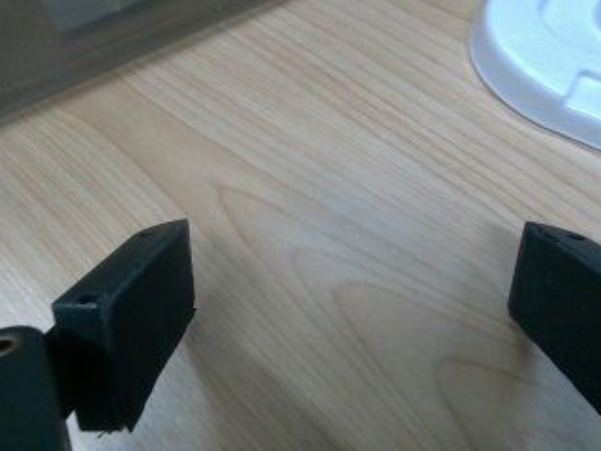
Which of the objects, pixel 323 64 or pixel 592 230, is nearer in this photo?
pixel 592 230

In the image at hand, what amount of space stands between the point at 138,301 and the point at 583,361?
3.05 inches

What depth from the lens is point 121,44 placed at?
0.157 metres

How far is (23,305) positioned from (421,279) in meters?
0.105

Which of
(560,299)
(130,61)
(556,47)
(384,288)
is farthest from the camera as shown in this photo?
(130,61)

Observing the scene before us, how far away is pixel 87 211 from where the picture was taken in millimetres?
122

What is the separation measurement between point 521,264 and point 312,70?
9.6 cm

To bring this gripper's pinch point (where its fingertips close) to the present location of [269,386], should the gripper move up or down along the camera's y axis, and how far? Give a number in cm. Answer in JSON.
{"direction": "down", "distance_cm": 3.1}

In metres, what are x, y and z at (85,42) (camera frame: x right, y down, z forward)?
(-0.083, -0.071, 0.158)

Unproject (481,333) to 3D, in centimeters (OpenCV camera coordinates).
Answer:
(4.4, 2.6, 9.8)

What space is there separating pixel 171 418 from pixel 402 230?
0.074 metres

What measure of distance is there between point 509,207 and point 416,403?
2.37 inches

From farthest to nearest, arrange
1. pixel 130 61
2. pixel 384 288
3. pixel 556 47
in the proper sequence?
pixel 130 61
pixel 556 47
pixel 384 288

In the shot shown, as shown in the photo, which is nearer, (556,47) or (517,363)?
(517,363)

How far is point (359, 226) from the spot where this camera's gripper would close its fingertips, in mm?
8

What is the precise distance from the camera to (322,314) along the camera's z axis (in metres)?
0.103

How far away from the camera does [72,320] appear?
5.8 centimetres

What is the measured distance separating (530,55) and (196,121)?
0.110 meters

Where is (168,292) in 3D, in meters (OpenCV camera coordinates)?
(-0.024, 0.012, 0.075)

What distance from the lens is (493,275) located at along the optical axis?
105 mm

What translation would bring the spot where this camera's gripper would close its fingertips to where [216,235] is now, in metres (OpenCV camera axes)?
(-0.035, -0.004, 0.003)

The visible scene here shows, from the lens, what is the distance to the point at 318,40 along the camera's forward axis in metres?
0.151

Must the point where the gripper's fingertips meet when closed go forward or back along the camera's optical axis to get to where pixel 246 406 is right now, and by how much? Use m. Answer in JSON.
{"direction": "back", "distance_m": 0.018}

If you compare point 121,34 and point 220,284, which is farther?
point 121,34

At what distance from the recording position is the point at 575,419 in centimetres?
8.8

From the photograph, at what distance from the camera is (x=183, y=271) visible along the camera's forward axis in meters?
0.083

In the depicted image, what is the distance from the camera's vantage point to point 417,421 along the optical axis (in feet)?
0.295
